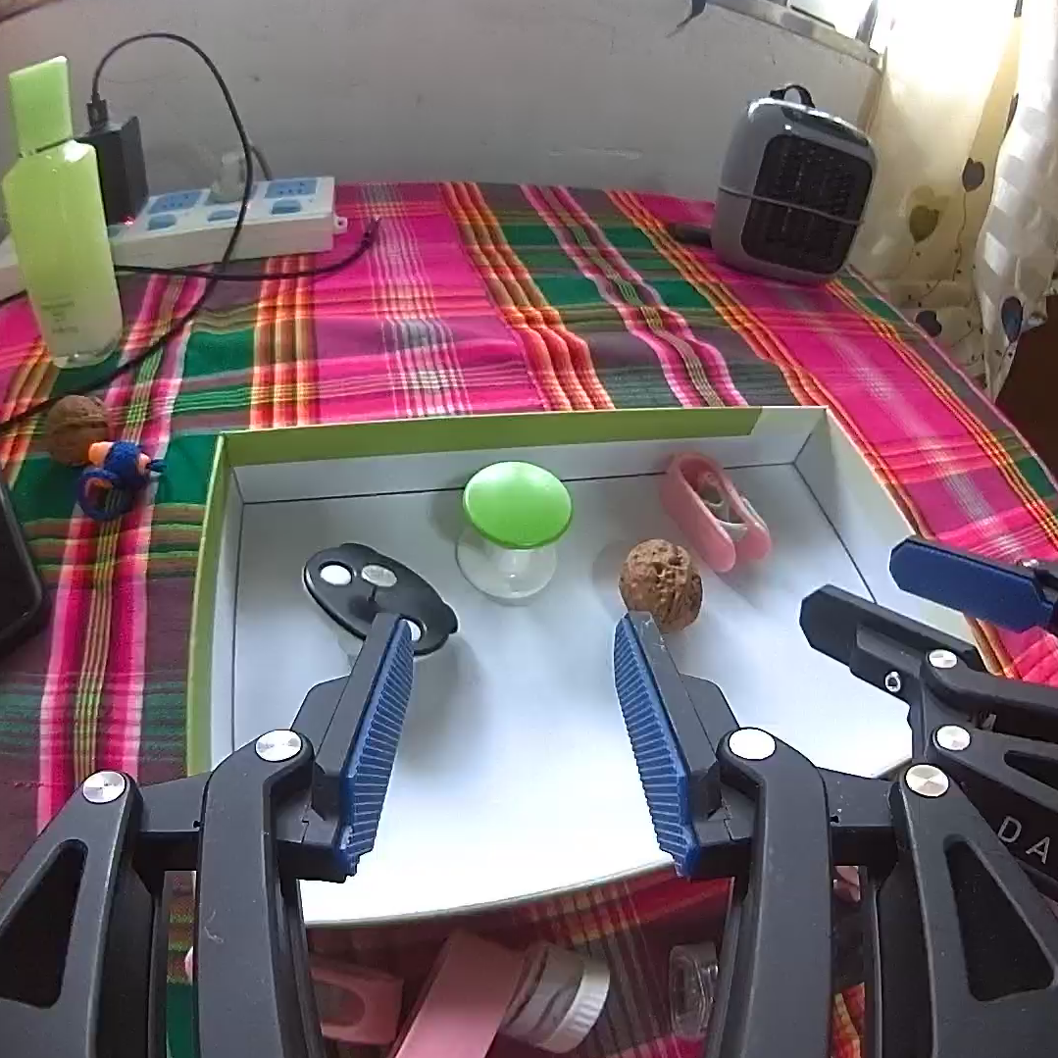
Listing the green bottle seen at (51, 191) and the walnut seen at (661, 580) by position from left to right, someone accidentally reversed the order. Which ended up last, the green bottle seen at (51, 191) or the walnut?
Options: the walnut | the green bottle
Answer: the green bottle
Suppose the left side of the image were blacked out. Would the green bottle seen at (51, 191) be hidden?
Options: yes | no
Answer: yes
